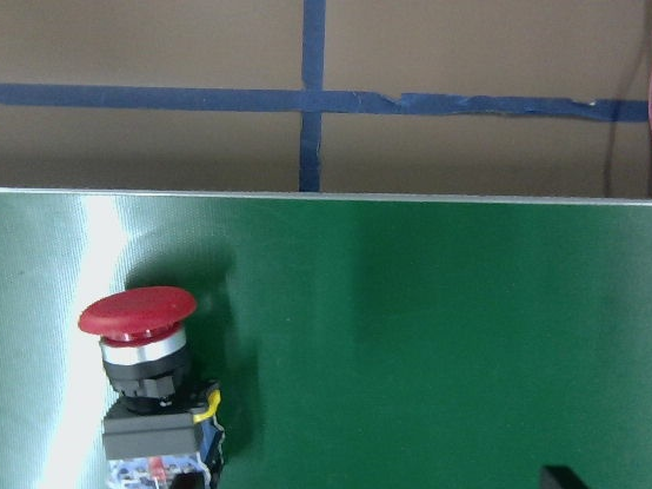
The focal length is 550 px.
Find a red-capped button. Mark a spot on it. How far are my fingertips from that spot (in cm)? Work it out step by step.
Where the fingertips would meet: at (368, 480), depth ≈ 16.0 cm
Red-capped button: at (144, 315), depth ≈ 18.2 cm
Forward = object depth - fingertip depth = 18.2 - 16.0 = 2.2 cm
Right of the fingertips ≈ -7.3 cm
Down from the fingertips ≈ -4.7 cm
Straight-line distance = √(forward² + right² + down²) = √(2.2² + (-7.3)² + (-4.7)²) = 9.0 cm
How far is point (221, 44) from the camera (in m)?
0.254
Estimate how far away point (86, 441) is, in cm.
22.0
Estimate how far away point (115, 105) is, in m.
0.261
